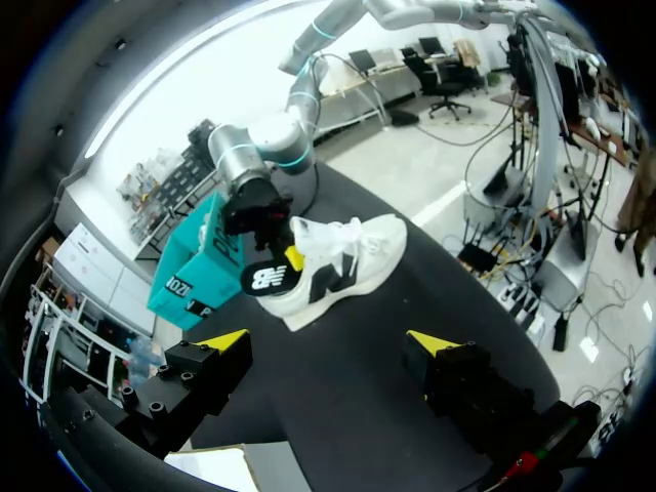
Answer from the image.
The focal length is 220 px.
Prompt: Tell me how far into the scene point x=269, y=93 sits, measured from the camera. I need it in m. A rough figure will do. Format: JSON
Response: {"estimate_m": 2.3}

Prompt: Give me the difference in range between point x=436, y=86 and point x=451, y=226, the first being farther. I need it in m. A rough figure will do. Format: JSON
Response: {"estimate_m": 0.8}

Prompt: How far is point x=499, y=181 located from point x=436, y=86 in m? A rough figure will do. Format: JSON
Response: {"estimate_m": 2.3}

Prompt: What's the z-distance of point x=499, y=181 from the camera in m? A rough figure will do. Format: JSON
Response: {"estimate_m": 0.8}

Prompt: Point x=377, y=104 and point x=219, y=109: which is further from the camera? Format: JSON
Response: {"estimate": "point x=377, y=104"}

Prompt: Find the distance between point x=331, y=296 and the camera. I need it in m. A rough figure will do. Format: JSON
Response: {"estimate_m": 0.4}

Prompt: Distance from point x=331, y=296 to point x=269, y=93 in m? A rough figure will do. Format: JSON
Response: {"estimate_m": 3.1}

